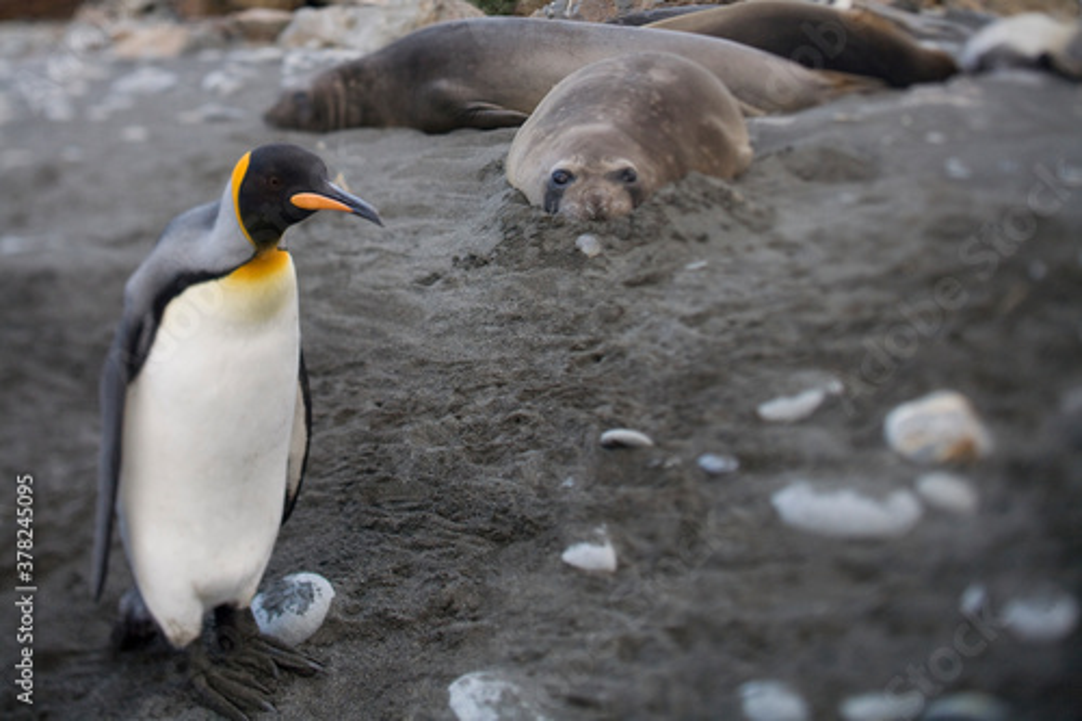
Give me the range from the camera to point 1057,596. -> 5.5 feet.
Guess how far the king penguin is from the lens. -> 7.4 feet.
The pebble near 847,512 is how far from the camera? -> 5.9 feet.
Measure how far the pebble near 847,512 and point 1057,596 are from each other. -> 0.9 feet.
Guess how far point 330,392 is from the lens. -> 9.1 feet.
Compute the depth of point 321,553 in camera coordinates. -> 8.1 feet.
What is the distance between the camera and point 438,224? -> 8.2 feet.
